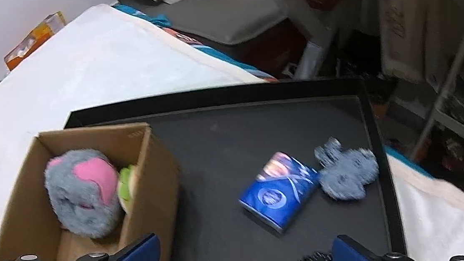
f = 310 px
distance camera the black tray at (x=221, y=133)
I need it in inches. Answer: 14.8
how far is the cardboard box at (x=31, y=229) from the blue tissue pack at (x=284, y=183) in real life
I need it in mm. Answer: 273
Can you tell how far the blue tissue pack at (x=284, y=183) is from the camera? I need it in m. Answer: 0.305
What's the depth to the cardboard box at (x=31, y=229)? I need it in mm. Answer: 271
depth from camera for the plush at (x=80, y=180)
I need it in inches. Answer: 10.6
